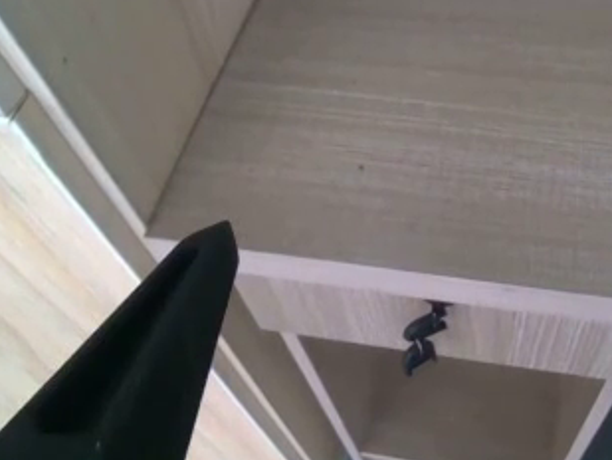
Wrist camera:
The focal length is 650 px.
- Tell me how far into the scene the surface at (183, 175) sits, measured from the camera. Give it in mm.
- About 416 millimetres
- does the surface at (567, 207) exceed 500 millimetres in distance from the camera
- No
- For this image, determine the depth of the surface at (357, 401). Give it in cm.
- About 81 centimetres
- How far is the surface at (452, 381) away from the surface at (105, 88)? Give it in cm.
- About 68 centimetres
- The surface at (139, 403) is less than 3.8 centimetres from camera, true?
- No
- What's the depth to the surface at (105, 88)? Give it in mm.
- About 351 millimetres
